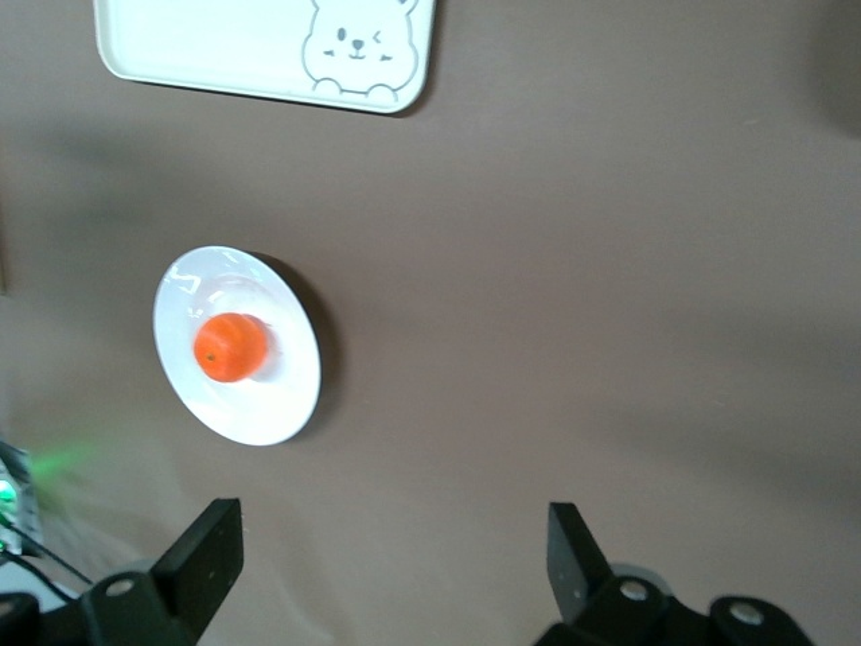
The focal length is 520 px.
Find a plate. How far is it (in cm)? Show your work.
Pixel: (261, 409)
Endpoints: (189, 251), (283, 439)
Apparent span = sqrt((283 - 189)^2 + (439 - 251)^2) = 210 px
True span ≈ 22.3 cm
Distance = focal length * true span / apparent span = 520 * 22.3 / 210 = 55.2 cm
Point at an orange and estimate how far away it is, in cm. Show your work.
Pixel: (232, 349)
Endpoints: (194, 347), (267, 347)
Apparent span = 267 - 194 = 73 px
True span ≈ 7.2 cm
Distance = focal length * true span / apparent span = 520 * 7.2 / 73 = 51.3 cm
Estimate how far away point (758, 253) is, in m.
0.384
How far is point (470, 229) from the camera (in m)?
0.463
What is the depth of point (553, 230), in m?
0.436
